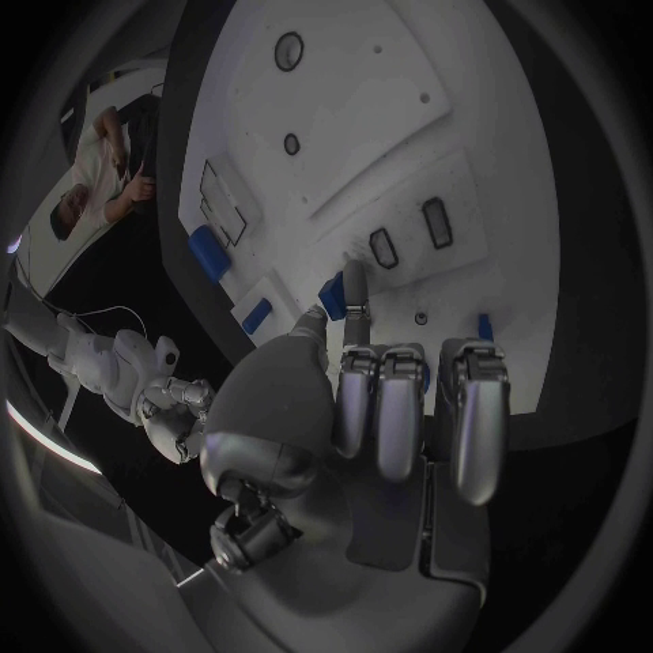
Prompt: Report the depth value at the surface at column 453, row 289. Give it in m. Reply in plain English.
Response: Seen from the camera, the surface at column 453, row 289 lies at a depth of 0.105 m.

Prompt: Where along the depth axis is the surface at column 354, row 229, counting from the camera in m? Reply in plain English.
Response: Looking through the camera, the surface at column 354, row 229 is about 0.111 m away.

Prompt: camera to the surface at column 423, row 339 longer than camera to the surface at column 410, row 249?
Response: Yep

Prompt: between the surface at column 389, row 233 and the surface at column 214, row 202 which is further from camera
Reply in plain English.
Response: Comparing the surface at column 214, row 202 and the surface at column 389, row 233, the more distant object is the surface at column 214, row 202.

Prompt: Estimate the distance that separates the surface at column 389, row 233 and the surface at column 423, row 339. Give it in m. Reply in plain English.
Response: From the surface at column 389, row 233 to the surface at column 423, row 339 it is 0.080 m.

